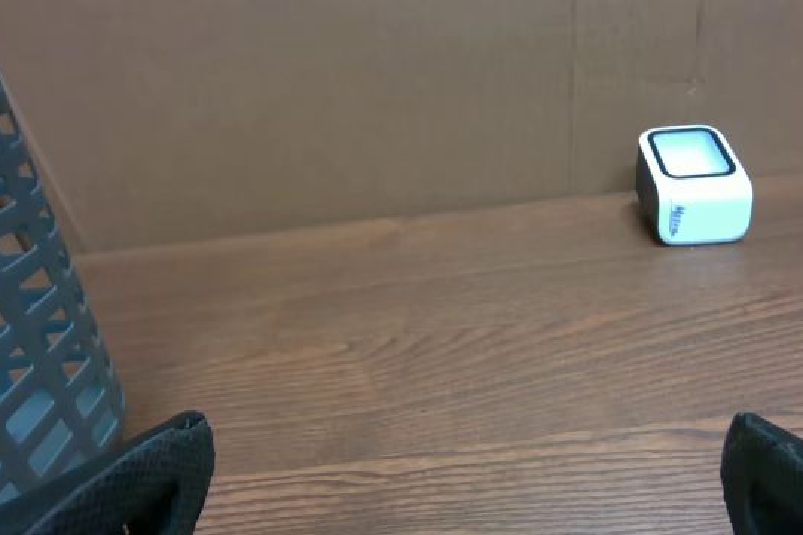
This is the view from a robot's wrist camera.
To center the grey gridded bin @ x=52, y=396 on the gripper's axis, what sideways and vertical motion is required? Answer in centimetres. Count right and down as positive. [-20.5, 9.1]
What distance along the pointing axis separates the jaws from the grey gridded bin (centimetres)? 11.7
